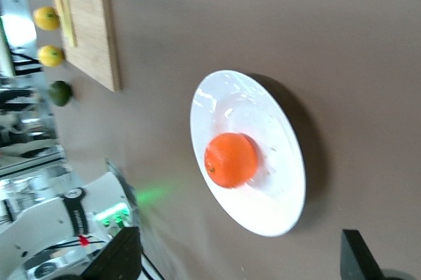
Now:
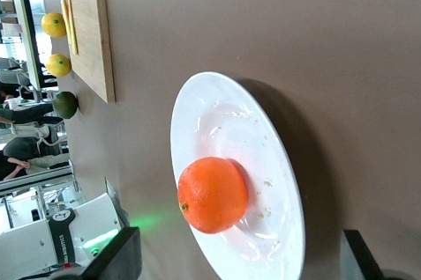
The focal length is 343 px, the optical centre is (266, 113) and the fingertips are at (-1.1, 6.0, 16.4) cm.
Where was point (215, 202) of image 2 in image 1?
[236, 164]
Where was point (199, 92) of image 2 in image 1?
[216, 85]
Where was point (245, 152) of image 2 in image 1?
[255, 128]
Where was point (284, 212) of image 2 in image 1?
[286, 168]
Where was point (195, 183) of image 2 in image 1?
[220, 152]
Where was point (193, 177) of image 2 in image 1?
[218, 147]
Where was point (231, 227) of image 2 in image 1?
[246, 183]
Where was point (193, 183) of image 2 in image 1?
[218, 152]
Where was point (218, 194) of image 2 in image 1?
[237, 159]
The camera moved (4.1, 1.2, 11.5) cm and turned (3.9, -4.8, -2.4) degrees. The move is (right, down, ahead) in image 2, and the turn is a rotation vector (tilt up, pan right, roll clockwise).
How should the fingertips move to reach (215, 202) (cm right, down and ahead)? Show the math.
In image 1: (236, 164)
Lens distortion: small
Corrected for the turn = (236, 164) rotated by (-3.9, 4.8, 2.4) degrees = (262, 187)
Parallax in x = 262 - 215 = 47 px
Pixels from centre = 262 - 266 = -4 px
Depth = (focal length * move right - pixels from centre * move ahead) / parallax = (343 * 4.1 - (-4) * 11.5) / 47 = (1406.3 - (-46)) / 47 = 1452.3 / 47 = 30.9 cm
Right of the camera = (x - centre x) * depth / focal length = (215 - 266) * 30.9 / 343 = -4.6 cm
Down from the camera = (y - centre y) * depth / focal length = (202 - 113) * 30.9 / 343 = 8.0 cm
From the fingertips = (right, down, depth) - fingertips = (-4.6, 8.0, 30.9) - (-1.1, 6.0, 16.4) = (-3.5, 2.0, 14.5) cm
Between the fingers? no
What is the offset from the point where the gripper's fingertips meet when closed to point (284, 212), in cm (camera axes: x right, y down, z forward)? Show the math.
In image 1: (286, 168)
Lens distortion: small
Corrected for the turn = (286, 168) rotated by (-3.9, 4.8, 2.4) degrees = (313, 194)
Parallax in x = 313 - 284 = 29 px
Pixels from centre = 313 - 266 = 47 px
Depth = (focal length * move right - pixels from centre * move ahead) / parallax = (343 * 4.1 - 47 * 11.5) / 29 = (1406.3 - 540.5) / 29 = 865.8 / 29 = 29.9 cm
Right of the camera = (x - centre x) * depth / focal length = (284 - 266) * 29.9 / 343 = 1.6 cm
Down from the camera = (y - centre y) * depth / focal length = (212 - 113) * 29.9 / 343 = 8.6 cm
From the fingertips = (right, down, depth) - fingertips = (1.6, 8.6, 29.9) - (-1.1, 6.0, 16.4) = (2.7, 2.6, 13.5) cm
Between the fingers? no
